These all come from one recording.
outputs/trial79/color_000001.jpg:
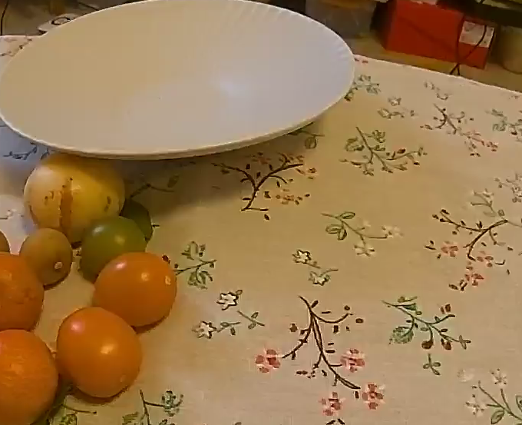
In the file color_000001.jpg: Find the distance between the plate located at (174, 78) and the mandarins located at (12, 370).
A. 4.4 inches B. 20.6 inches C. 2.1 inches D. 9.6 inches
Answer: D.
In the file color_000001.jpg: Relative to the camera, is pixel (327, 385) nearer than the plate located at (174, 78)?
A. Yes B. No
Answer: A.
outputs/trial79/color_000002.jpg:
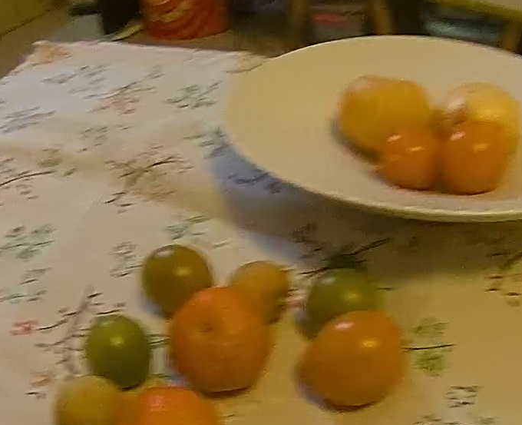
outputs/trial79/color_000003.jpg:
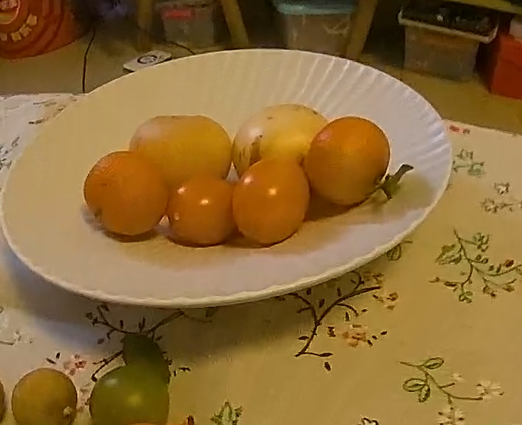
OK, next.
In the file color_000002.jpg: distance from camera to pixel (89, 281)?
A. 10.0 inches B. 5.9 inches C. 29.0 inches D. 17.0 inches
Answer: A.
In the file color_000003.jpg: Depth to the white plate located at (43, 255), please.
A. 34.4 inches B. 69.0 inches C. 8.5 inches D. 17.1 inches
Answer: C.
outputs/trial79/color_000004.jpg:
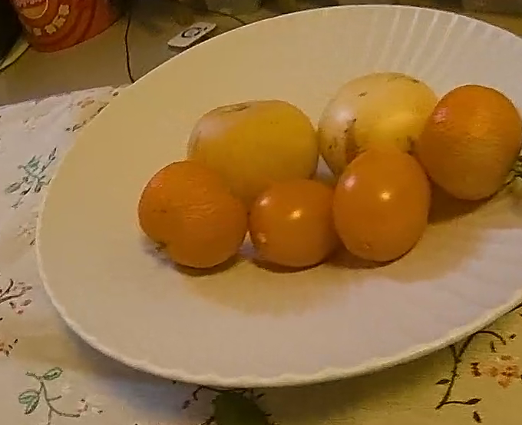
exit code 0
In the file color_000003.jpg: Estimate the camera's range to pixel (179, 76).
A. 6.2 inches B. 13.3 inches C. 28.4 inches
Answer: B.
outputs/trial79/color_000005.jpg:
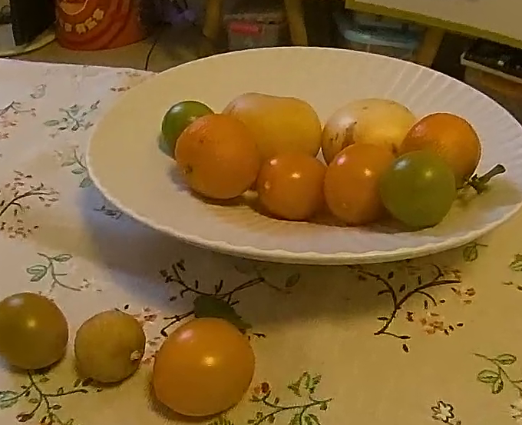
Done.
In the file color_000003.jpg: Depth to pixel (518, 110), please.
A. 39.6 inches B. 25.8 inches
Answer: A.
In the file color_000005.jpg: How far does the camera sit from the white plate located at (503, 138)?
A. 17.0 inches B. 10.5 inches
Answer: B.
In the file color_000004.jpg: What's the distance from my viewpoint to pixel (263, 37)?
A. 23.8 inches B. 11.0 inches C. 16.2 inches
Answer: B.
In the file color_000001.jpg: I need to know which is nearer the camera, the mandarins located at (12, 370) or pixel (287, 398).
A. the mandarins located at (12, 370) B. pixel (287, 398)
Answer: A.
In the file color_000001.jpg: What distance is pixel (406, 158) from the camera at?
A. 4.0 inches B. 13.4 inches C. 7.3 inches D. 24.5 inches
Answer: B.
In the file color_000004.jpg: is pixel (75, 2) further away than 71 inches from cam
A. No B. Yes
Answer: A.
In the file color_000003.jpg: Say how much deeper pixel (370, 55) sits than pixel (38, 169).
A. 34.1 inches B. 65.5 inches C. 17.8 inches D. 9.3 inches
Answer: A.
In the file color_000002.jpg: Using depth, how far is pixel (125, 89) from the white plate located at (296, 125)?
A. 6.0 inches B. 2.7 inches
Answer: A.
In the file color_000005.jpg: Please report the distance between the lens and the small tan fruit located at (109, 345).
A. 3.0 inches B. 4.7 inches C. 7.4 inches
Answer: C.
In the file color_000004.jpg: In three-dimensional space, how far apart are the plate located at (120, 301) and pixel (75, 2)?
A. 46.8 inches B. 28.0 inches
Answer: A.
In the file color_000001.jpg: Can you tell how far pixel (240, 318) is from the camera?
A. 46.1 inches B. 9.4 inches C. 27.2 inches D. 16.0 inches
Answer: B.
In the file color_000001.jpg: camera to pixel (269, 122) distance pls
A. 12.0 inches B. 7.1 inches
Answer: A.
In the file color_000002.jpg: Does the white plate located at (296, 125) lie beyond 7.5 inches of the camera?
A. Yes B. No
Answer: A.
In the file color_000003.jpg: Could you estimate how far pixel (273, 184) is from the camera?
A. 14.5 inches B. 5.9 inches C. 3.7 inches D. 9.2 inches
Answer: D.
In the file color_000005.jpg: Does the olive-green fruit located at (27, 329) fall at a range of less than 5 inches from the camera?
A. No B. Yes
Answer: A.
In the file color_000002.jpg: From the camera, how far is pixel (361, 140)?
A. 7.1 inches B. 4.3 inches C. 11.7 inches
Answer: C.
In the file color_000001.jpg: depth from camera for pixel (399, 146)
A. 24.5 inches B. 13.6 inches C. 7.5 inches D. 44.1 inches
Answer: B.
